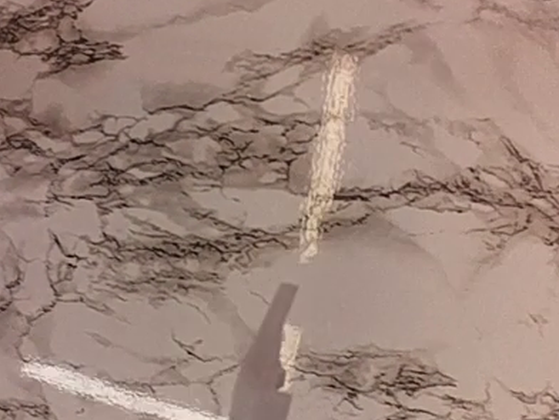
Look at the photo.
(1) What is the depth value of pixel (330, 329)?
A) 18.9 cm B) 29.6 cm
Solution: B) 29.6 cm
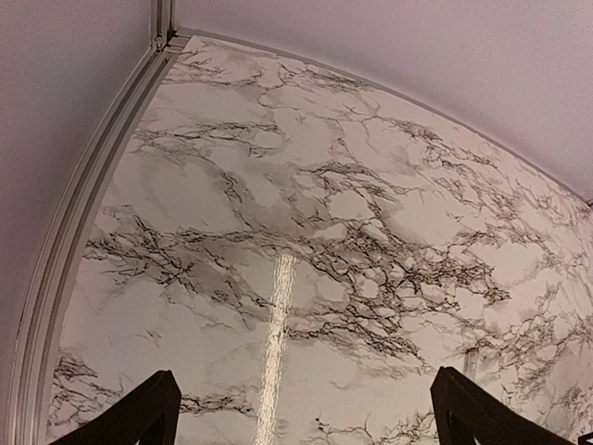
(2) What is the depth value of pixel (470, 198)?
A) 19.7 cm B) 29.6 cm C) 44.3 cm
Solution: C) 44.3 cm
